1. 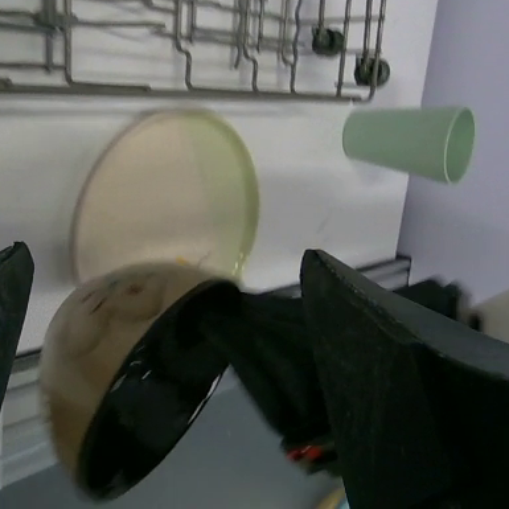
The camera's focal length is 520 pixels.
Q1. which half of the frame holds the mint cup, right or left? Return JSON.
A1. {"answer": "right"}

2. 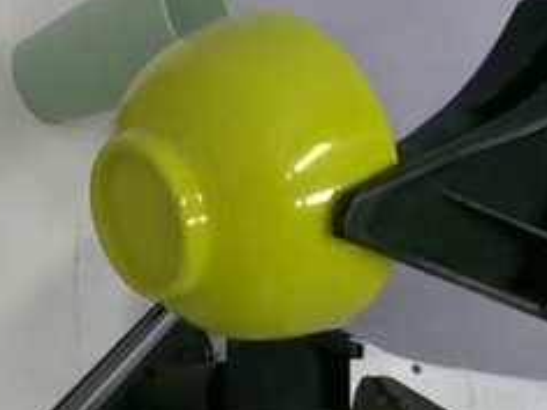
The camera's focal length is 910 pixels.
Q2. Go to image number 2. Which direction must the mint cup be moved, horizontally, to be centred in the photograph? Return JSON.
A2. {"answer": "right"}

